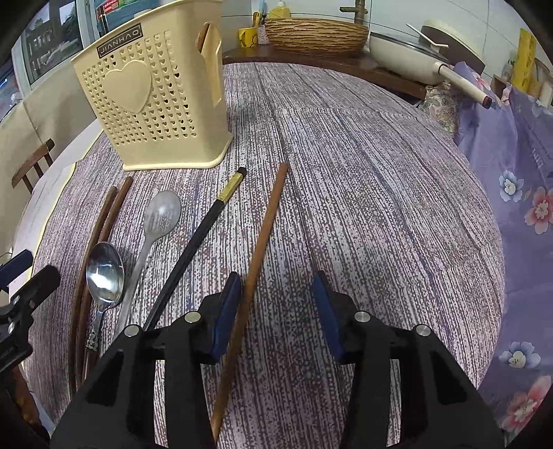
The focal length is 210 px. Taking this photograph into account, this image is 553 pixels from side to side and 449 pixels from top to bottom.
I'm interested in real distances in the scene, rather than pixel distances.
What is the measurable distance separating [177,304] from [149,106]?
15.6 cm

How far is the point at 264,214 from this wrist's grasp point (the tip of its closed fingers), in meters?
0.052

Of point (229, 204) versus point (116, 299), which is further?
point (229, 204)

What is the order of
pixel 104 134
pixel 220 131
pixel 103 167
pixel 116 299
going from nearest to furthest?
pixel 116 299
pixel 220 131
pixel 103 167
pixel 104 134

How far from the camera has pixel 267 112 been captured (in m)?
0.250

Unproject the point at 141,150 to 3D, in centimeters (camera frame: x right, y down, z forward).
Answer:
(-13.9, -7.5, 17.6)

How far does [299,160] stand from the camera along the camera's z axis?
193 millimetres

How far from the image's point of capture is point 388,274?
0.126 meters

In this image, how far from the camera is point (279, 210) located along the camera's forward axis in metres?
0.158

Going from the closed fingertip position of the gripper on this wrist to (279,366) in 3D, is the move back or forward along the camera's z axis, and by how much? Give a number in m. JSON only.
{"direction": "back", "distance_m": 0.032}

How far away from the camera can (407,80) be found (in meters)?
0.436

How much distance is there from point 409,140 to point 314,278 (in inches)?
9.11

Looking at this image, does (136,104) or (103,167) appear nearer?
(136,104)

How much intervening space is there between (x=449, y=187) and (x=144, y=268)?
29.8 cm

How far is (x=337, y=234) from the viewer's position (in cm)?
14.5

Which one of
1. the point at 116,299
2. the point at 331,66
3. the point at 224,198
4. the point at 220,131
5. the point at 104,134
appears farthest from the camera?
the point at 331,66

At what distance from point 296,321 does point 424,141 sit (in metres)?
0.279

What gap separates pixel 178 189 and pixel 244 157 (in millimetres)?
69

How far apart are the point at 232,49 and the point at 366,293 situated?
3.378 feet

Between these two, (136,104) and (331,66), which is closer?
(136,104)

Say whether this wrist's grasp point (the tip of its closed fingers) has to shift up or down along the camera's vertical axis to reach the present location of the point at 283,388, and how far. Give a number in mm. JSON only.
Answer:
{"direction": "down", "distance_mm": 52}

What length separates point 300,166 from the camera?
0.187 metres

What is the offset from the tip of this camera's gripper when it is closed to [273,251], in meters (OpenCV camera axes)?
(-0.003, -0.018, 0.010)

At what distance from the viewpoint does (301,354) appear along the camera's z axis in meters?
0.101

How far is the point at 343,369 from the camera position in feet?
0.307

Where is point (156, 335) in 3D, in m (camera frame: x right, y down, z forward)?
(-0.047, 0.044, 0.064)

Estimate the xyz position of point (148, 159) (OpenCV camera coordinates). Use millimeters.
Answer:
(-135, -67, 187)
